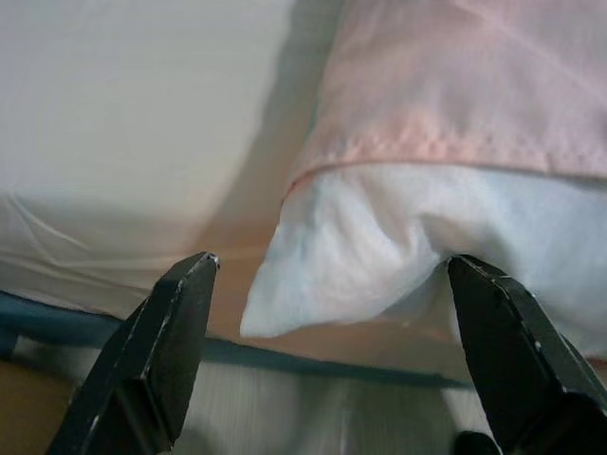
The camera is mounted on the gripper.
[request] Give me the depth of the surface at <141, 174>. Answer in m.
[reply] 0.210 m
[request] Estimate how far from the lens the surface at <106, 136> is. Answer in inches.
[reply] 8.7 in
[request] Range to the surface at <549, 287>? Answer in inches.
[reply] 4.0 in
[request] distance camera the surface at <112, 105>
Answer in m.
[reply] 0.233 m
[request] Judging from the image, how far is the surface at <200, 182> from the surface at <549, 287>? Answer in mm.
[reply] 168 mm
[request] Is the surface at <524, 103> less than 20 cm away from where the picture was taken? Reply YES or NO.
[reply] YES
